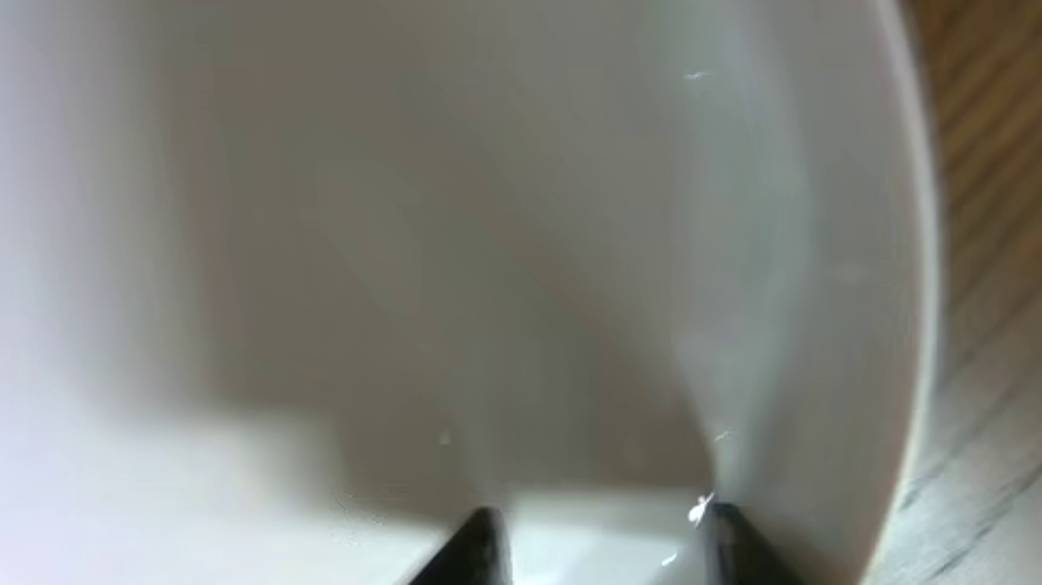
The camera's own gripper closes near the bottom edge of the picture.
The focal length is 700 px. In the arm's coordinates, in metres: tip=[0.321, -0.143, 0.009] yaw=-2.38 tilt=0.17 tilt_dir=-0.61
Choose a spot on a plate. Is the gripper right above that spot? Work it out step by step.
Plate: pixel (428, 218)
Where the gripper would land: (599, 495)
Offset right in the picture ≈ -0.024 m
Offset up in the picture ≈ 0.045 m
Picture right, in the arm's axes = (cos(yaw), sin(yaw)) = (cos(-2.38), sin(-2.38)) = (-0.724, -0.690)
Picture up, in the arm's axes = (-sin(yaw), cos(yaw)) = (0.690, -0.724)
Move = offset right × picture right + offset up × picture up = -0.024 × (-0.724, -0.690) + 0.045 × (0.690, -0.724) = (0.048, -0.016) m
New position = tip + move = (0.321, -0.143) + (0.048, -0.016) = (0.369, -0.159) m
Length of the move = √(0.048² + (-0.016)²) = 0.051 m
Lined up (within 0.02 m)? 0.051 ≥ 0.02, so no
